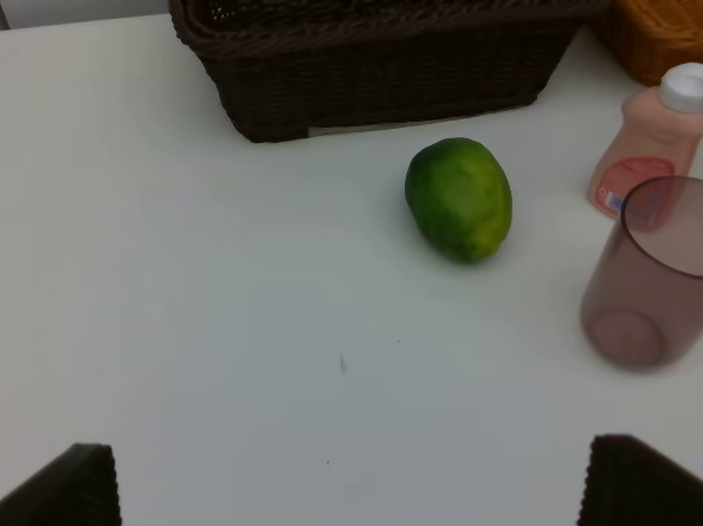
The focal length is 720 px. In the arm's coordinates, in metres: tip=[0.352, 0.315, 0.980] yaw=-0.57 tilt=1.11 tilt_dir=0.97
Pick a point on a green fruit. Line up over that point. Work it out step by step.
Green fruit: pixel (457, 183)
Spot straight below the gripper: below the image
Error right in the image ≈ 0.089 m
Error up in the image ≈ 0.277 m
Image right, in the arm's axes = (cos(yaw), sin(yaw)) = (cos(-0.57), sin(-0.57)) = (0.842, -0.540)
Image up, in the arm's axes = (-sin(yaw), cos(yaw)) = (0.540, 0.842)
Move = error right * image right + error up * image up = 0.089 * (0.842, -0.540) + 0.277 * (0.540, 0.842) = (0.225, 0.185) m
Target = tip + move = (0.352, 0.315) + (0.225, 0.185) = (0.577, 0.500) m
Distance to move = sqrt(0.225^2 + 0.185^2) = 0.291 m
Lined up before moving (within 0.02 m)? 0.291 >= 0.02, so no
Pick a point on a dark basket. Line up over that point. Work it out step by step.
Dark basket: pixel (296, 65)
Spot straight below the gripper: below the image
Error right in the image ≈ -0.013 m
Error up in the image ≈ 0.358 m
Image right, in the arm's axes = (cos(yaw), sin(yaw)) = (cos(-0.57), sin(-0.57)) = (0.842, -0.540)
Image up, in the arm's axes = (-sin(yaw), cos(yaw)) = (0.540, 0.842)
Move = error right * image right + error up * image up = -0.013 * (0.842, -0.540) + 0.358 * (0.540, 0.842) = (0.182, 0.308) m
Target = tip + move = (0.352, 0.315) + (0.182, 0.308) = (0.534, 0.623) m
Distance to move = sqrt(0.182^2 + 0.308^2) = 0.358 m
Lined up before moving (within 0.02 m)? 0.358 >= 0.02, so no
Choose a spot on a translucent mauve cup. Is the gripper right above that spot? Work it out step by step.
Translucent mauve cup: pixel (644, 296)
Spot straight below the gripper: below the image
Error right in the image ≈ 0.171 m
Error up in the image ≈ 0.180 m
Image right, in the arm's axes = (cos(yaw), sin(yaw)) = (cos(-0.57), sin(-0.57)) = (0.842, -0.540)
Image up, in the arm's axes = (-sin(yaw), cos(yaw)) = (0.540, 0.842)
Move = error right * image right + error up * image up = 0.171 * (0.842, -0.540) + 0.180 * (0.540, 0.842) = (0.241, 0.059) m
Target = tip + move = (0.352, 0.315) + (0.241, 0.059) = (0.593, 0.374) m
Distance to move = sqrt(0.241^2 + 0.059^2) = 0.248 m
Lined up (within 0.02 m)? 0.248 >= 0.02, so no
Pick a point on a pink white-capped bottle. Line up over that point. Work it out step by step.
Pink white-capped bottle: pixel (657, 141)
Spot straight below the gripper: below the image
Error right in the image ≈ 0.202 m
Error up in the image ≈ 0.287 m
Image right, in the arm's axes = (cos(yaw), sin(yaw)) = (cos(-0.57), sin(-0.57)) = (0.842, -0.540)
Image up, in the arm's axes = (-sin(yaw), cos(yaw)) = (0.540, 0.842)
Move = error right * image right + error up * image up = 0.202 * (0.842, -0.540) + 0.287 * (0.540, 0.842) = (0.325, 0.133) m
Target = tip + move = (0.352, 0.315) + (0.325, 0.133) = (0.677, 0.448) m
Distance to move = sqrt(0.325^2 + 0.133^2) = 0.351 m
Lined up before moving (within 0.02 m)? 0.351 >= 0.02, so no
